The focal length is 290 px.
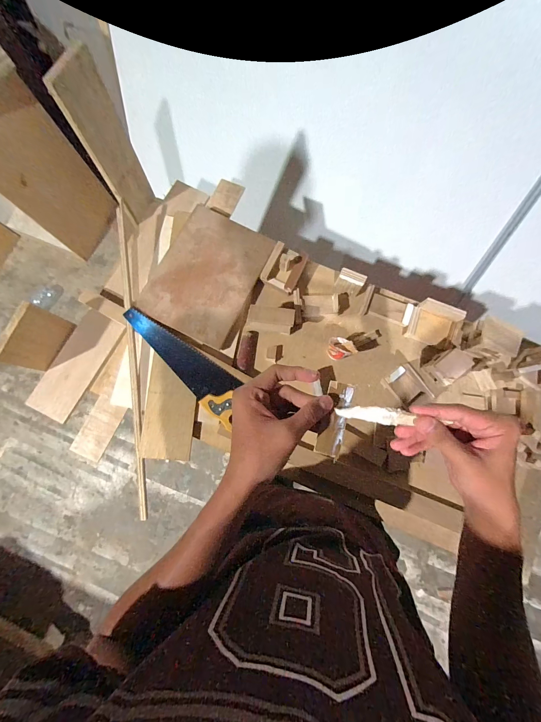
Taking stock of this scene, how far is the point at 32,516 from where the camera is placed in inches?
54.18

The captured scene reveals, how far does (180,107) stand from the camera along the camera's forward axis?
1.057 meters

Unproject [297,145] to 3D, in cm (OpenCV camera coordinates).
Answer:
(9.5, -76.2, 102.2)

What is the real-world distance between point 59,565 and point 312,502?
1.544 meters

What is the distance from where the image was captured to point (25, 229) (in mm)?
1498

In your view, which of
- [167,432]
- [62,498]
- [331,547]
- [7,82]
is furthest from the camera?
[62,498]

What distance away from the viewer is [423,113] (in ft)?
3.085

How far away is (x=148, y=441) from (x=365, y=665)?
0.555 m

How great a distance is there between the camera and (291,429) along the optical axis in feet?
0.904

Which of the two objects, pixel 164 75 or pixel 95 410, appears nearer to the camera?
pixel 95 410

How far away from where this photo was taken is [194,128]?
1.093 meters

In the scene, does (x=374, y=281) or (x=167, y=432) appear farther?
(x=374, y=281)

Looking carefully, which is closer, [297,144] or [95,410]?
[95,410]

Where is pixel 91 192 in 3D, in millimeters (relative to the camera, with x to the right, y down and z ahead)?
(-860, -808, 1390)

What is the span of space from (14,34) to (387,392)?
219.2 cm

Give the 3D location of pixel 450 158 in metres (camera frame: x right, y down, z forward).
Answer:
(0.608, -0.681, 0.975)

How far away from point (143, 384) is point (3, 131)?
1004 millimetres

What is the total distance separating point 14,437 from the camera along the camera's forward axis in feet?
4.599

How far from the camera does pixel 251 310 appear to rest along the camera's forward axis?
0.657 meters

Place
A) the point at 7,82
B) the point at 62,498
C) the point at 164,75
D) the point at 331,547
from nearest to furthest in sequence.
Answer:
the point at 331,547
the point at 7,82
the point at 164,75
the point at 62,498

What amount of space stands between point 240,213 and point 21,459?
156.2 cm

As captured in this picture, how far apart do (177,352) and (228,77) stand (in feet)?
3.165

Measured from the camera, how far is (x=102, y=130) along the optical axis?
56.8 cm
